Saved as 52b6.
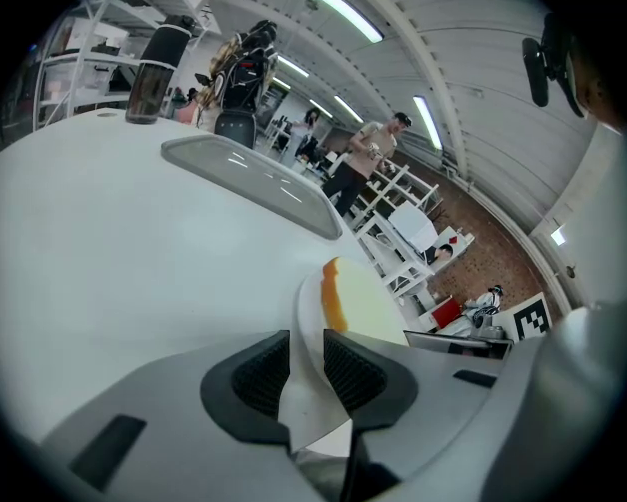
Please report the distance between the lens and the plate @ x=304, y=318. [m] Estimated at 0.12m.
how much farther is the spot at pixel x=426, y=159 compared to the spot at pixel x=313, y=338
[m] 2.94m more distance.
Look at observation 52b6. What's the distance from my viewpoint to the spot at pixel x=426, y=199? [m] It's roughly 2.77m from the lens.
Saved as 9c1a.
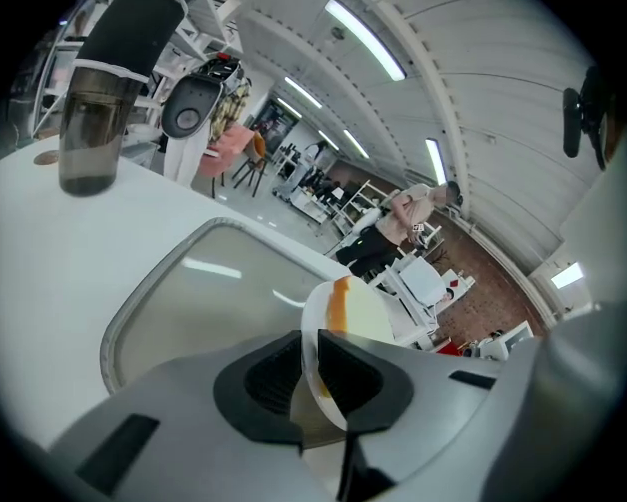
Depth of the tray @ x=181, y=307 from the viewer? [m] The tray @ x=181, y=307 sits about 0.10m away.
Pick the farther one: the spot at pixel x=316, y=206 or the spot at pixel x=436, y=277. My answer is the spot at pixel x=316, y=206.
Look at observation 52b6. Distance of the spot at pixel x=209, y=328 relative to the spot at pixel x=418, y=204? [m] Close to 3.74m.
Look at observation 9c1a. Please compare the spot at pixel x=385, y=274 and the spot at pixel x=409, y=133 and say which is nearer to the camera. The spot at pixel x=385, y=274 is nearer the lens.
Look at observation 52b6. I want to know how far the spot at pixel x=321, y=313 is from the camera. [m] About 0.13m.
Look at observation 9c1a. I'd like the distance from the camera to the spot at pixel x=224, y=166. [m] I'd estimate 1.45m.
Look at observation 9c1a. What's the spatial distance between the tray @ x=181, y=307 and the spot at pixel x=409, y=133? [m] Somewhere around 3.97m.
